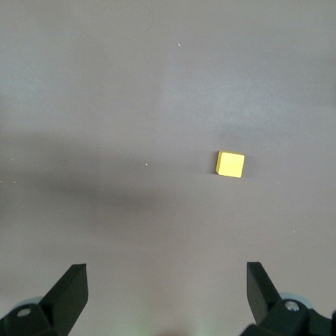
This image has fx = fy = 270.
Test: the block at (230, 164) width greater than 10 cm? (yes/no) no
